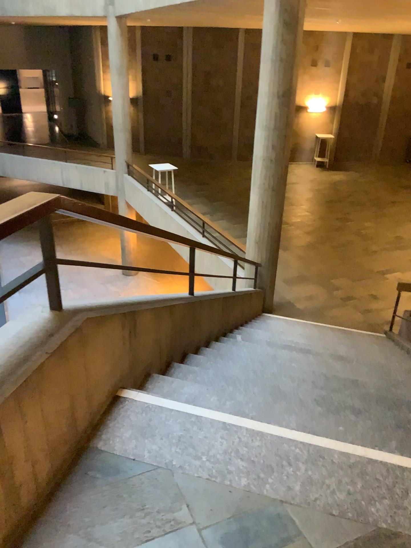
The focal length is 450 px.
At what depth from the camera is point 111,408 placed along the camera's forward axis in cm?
197

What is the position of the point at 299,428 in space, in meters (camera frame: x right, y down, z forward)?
(0.41, 0.68, 1.94)

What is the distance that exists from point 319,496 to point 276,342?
2568 millimetres

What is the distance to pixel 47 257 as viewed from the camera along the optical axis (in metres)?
1.58

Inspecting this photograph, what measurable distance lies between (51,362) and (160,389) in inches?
37.0

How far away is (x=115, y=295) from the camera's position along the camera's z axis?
2225 millimetres

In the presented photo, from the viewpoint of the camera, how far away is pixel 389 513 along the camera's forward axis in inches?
60.5

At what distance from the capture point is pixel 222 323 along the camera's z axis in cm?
405

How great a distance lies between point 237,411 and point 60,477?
83 cm

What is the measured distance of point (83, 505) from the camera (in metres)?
1.53

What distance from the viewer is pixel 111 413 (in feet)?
6.35

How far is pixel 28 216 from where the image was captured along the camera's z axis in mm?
1360

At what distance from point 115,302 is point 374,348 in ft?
10.4

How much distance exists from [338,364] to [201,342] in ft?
3.54

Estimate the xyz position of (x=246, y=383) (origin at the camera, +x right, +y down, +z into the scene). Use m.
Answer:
(0.24, 0.67, 2.62)

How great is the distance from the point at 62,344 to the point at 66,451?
1.41 ft

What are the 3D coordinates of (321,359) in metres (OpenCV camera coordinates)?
(0.93, 0.73, 3.62)

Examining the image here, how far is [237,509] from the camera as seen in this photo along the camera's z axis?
5.05 ft
